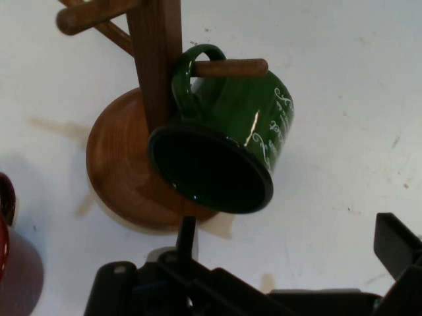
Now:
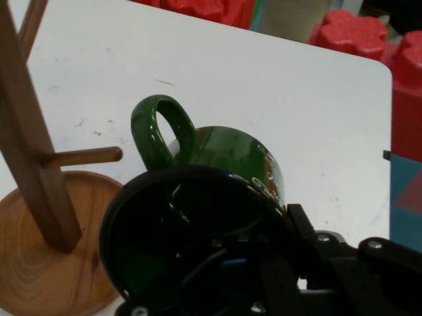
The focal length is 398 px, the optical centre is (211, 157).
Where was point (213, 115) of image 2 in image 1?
[320, 30]
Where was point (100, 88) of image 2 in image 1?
out of view
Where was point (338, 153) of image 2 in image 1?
out of view
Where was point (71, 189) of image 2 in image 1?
hidden
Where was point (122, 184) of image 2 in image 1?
hidden
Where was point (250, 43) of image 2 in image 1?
out of view
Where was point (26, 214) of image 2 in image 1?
[130, 123]
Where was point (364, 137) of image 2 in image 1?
out of view
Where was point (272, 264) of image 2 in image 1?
on the gripper
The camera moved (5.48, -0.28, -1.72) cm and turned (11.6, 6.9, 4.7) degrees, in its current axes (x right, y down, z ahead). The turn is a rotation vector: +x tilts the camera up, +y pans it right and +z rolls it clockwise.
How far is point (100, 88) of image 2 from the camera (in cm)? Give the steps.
Same point in image 1: out of view, so can't triangulate
Estimated depth ~ 52.1 cm
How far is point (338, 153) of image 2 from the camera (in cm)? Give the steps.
Same point in image 1: out of view, so can't triangulate
Estimated depth ~ 48.3 cm
